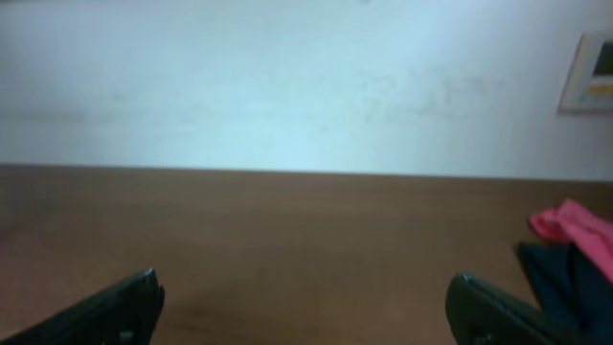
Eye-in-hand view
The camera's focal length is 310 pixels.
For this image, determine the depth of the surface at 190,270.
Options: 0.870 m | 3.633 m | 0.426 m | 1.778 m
0.426 m
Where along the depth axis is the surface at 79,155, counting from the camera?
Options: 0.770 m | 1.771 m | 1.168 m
0.770 m
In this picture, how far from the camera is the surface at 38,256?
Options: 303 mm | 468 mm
468 mm
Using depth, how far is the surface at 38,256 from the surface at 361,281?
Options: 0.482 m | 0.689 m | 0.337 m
0.482 m
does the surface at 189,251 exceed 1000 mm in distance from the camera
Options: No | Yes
No
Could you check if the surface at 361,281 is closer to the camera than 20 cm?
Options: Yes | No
No
